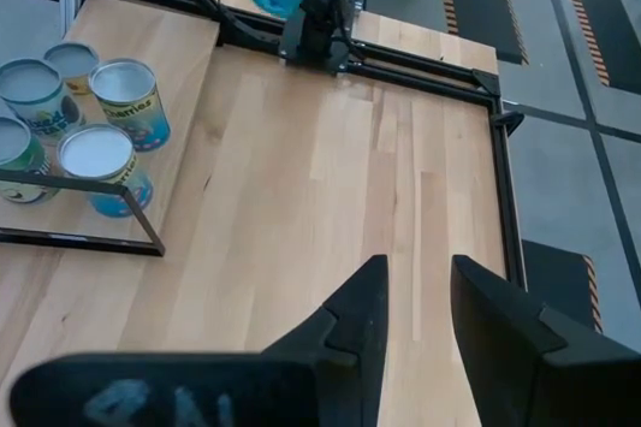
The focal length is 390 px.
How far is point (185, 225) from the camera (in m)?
0.536
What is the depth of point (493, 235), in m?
0.664
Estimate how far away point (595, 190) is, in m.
2.031
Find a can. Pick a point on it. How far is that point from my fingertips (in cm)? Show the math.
Where the fingertips would meet: at (413, 274), depth ≈ 10.9 cm
Can: at (124, 83), depth ≈ 45.3 cm
Forward = object depth - fingertip depth = 45.3 - 10.9 = 34.4 cm
Right of the fingertips ≈ -30.6 cm
Down from the fingertips ≈ -16.5 cm
Total distance = √(forward² + right² + down²) = √(34.4² + (-30.6)² + (-16.5)²) = 48.9 cm
